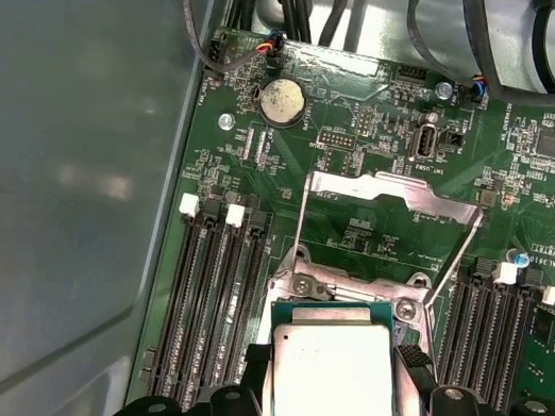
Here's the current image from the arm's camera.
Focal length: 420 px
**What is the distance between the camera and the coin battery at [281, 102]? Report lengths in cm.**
Approx. 19.0 cm.

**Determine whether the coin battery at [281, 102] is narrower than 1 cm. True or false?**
False.

